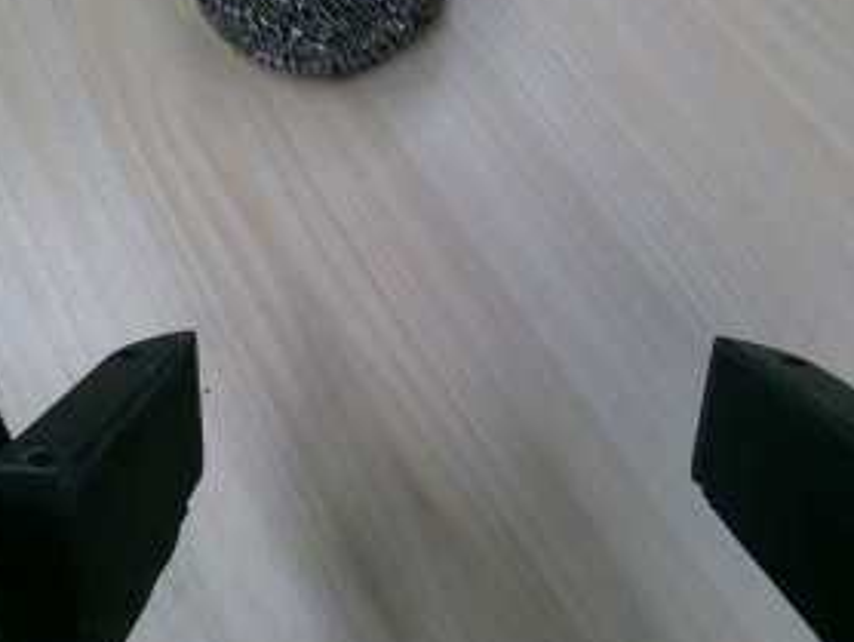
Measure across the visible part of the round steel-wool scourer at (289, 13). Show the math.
True span ≈ 5.4 cm
Edges: (204, 13), (437, 13)
Span in pixels = 437 − 204 = 233 px
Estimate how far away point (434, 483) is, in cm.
13.7
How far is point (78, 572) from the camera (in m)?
0.064
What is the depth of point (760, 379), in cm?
8.2
